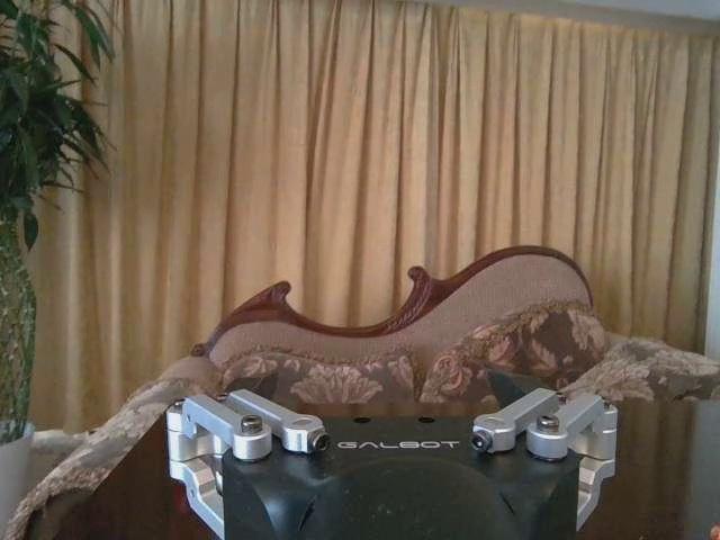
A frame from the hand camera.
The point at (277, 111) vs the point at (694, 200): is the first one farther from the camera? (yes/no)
No
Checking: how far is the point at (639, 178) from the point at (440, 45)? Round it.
1.4m
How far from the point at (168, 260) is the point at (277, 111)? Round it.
0.9m
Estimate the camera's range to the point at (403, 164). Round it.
2.3m
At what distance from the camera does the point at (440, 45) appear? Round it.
2.3m
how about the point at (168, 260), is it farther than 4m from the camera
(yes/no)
No
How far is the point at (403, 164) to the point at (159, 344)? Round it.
1.6m
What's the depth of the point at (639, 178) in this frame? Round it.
2.6m
